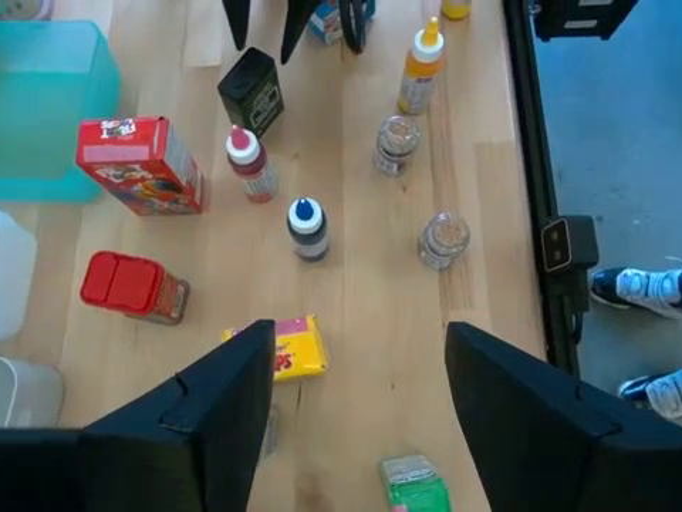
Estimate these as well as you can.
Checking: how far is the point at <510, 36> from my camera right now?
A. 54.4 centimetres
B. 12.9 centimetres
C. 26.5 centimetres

A

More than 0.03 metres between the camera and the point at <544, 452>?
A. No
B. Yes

B

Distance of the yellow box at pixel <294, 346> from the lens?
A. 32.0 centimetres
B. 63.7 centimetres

A

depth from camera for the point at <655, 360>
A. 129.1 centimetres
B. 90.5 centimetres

A

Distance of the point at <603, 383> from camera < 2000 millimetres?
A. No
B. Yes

B

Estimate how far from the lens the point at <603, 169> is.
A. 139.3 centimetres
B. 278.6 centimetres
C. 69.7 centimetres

A

